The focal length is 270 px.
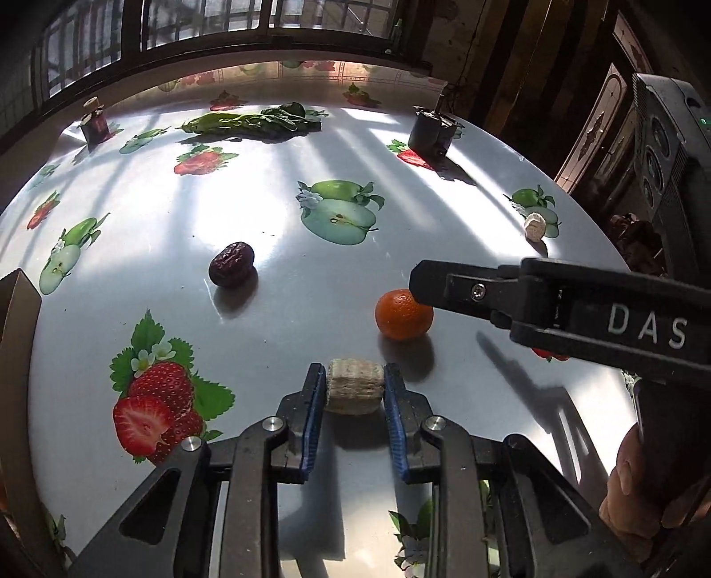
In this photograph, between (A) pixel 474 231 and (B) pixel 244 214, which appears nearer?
(B) pixel 244 214

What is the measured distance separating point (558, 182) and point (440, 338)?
2822mm

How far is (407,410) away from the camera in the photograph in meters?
0.084

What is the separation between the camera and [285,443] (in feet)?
0.230

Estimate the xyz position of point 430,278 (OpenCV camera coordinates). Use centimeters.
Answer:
(3.2, -0.9, 11.1)

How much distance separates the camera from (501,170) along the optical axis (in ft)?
1.110

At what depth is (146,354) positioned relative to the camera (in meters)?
0.118

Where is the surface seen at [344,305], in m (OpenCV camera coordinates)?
(-0.006, 0.004, 0.160)

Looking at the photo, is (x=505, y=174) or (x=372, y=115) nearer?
(x=505, y=174)

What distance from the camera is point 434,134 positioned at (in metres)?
0.294

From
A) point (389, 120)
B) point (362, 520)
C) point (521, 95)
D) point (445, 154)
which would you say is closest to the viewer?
point (362, 520)

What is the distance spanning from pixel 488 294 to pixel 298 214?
0.519 feet

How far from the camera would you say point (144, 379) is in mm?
110

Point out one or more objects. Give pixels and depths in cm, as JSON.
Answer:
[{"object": "beige chunk", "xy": [354, 387], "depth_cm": 10.8}]

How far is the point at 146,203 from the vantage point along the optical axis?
7.29 inches

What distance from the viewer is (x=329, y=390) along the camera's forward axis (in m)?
0.110

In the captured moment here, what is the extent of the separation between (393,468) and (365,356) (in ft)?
0.201

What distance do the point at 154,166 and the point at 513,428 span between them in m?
0.407
